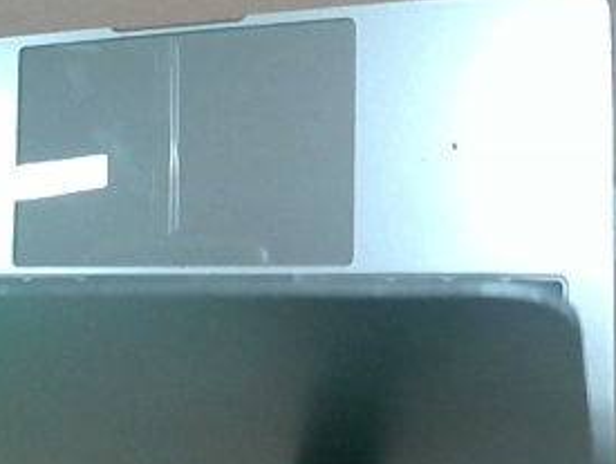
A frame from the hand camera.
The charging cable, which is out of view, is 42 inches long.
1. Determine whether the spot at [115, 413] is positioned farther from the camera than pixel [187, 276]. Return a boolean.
False
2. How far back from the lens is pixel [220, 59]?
The estimated depth of pixel [220, 59] from the camera is 312 mm.
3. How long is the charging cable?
The charging cable is 42 inches long.
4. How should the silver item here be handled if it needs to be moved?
Gently, supporting it from underneath.
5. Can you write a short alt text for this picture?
A close-up of a silver laptop's trackpad and palm rest, with a dark, round-cornered shape across the bottom.
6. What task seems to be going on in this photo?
It isn't clear, but the camera seems to be looking closely at a laptop, perhaps to inspect or handle it.
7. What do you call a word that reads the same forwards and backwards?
A word that reads the same in both directions is called a palindrome.
